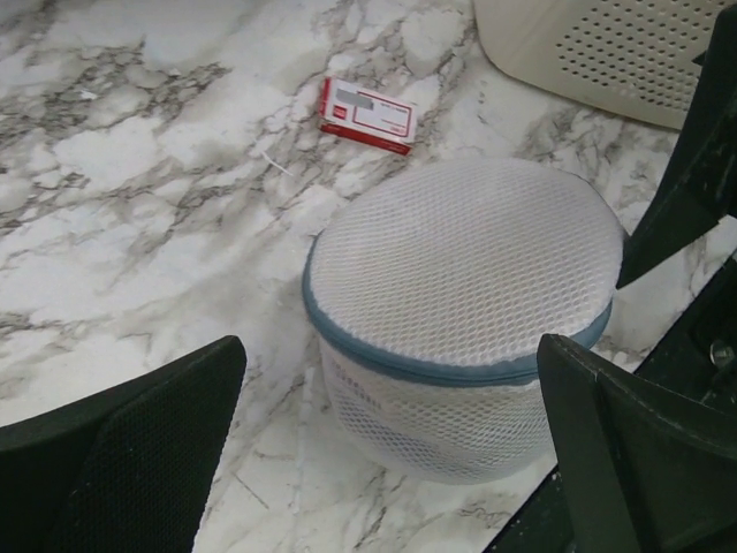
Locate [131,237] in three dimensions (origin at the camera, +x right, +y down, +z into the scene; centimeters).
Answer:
(-14.5, -2.4, 32.1)

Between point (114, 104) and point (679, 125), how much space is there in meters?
0.485

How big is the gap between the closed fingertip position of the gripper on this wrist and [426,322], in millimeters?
66

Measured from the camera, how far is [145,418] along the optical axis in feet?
0.323

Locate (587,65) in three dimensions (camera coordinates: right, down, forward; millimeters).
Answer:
(179, -172, 392)

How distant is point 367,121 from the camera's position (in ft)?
1.206

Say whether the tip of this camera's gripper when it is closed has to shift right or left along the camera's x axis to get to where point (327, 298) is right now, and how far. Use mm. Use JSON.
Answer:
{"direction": "left", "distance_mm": 25}

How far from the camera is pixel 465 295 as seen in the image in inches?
8.49

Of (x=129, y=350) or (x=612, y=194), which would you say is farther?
(x=612, y=194)

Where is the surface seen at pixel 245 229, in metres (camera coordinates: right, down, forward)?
(-0.081, -0.031, 0.341)

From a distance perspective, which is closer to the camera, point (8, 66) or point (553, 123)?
point (8, 66)

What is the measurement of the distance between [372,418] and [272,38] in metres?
0.291

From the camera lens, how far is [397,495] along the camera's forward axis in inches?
12.88

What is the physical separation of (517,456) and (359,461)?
12.1cm

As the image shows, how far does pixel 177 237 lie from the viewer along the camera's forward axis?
32.9 centimetres

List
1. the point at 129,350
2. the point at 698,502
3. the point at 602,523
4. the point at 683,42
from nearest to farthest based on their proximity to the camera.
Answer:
the point at 698,502
the point at 602,523
the point at 129,350
the point at 683,42

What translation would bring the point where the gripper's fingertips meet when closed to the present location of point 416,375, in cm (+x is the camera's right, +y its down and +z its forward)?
(1.3, 1.9, 5.2)

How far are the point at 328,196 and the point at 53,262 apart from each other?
172 millimetres

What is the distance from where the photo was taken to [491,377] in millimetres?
191

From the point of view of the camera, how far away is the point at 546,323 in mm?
196

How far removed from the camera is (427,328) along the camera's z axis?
0.688ft

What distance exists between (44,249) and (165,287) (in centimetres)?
6.8

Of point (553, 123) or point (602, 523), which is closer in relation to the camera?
point (602, 523)

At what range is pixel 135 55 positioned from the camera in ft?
1.143

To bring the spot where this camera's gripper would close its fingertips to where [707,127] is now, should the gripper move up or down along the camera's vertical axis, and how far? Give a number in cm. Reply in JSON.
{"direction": "up", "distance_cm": 8.4}

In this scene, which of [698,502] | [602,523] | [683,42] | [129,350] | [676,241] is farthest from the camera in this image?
[683,42]

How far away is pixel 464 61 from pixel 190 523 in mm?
410
